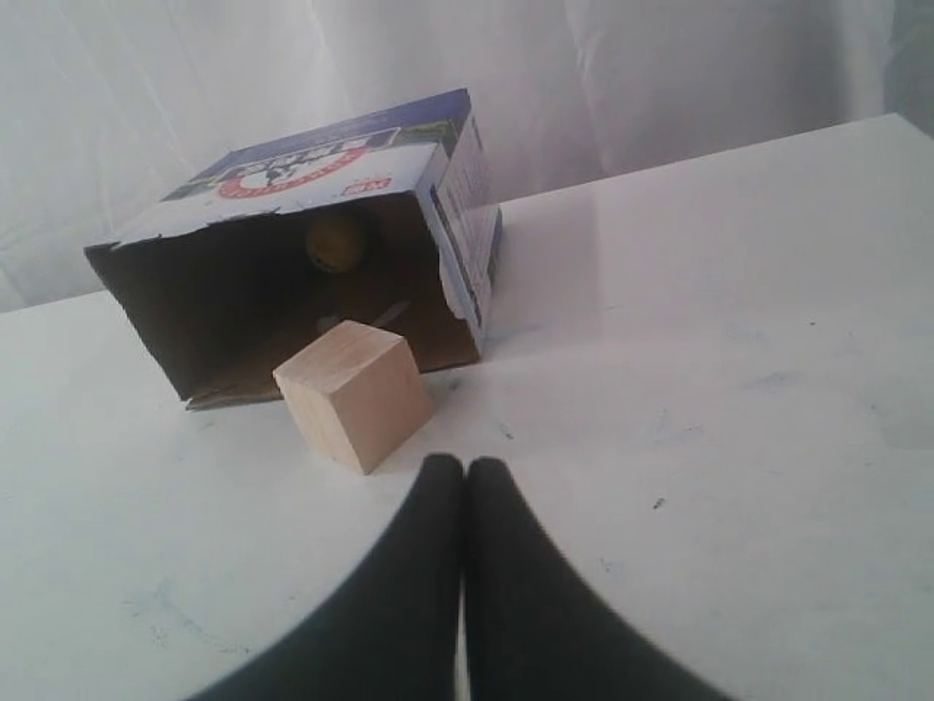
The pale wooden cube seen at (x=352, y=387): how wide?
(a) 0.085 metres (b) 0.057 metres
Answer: a
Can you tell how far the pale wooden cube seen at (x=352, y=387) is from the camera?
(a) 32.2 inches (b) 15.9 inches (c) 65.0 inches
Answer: b
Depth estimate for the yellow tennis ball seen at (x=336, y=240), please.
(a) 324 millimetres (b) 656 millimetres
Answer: b
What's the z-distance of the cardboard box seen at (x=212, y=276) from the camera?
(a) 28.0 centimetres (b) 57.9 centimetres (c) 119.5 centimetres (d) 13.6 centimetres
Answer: b
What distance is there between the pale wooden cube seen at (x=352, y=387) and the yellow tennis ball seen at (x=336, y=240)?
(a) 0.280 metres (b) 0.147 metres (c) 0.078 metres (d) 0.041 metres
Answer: a
